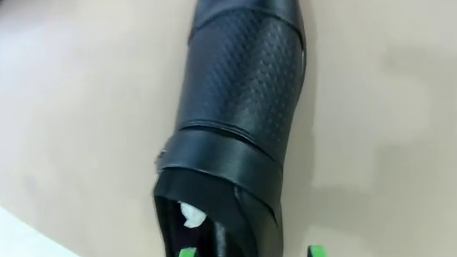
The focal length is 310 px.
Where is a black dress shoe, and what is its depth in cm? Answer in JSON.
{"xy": [223, 156], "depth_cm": 15.8}
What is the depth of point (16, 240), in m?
0.619
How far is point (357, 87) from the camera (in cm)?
19.5
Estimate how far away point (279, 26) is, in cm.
16.9
